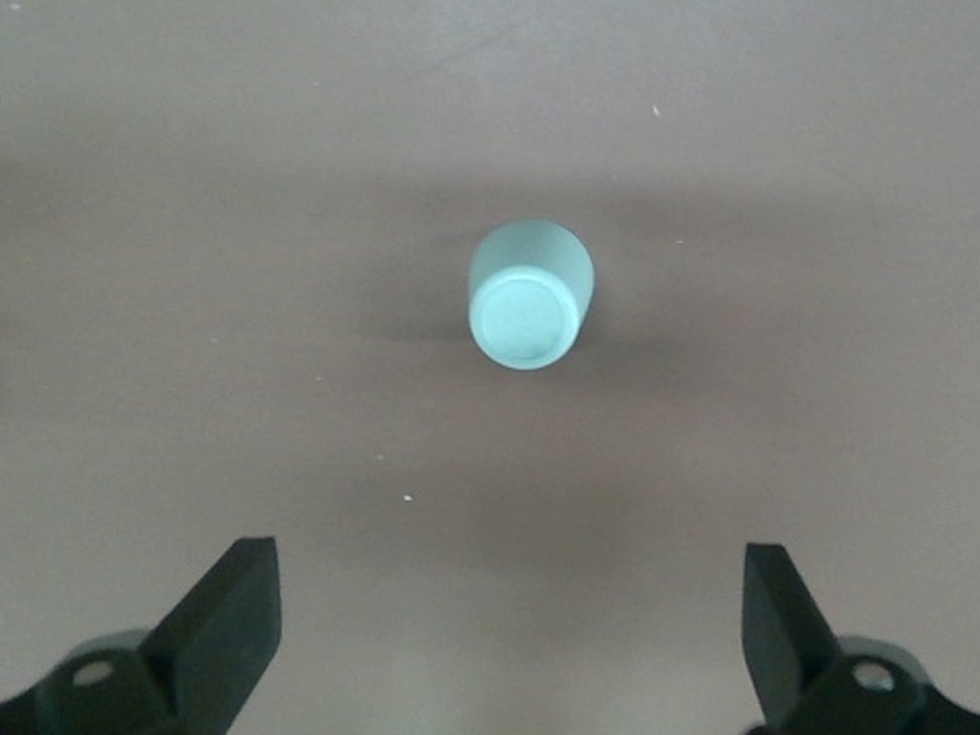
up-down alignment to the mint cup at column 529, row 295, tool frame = 2.2 cm up
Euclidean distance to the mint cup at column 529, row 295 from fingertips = 24.4 cm
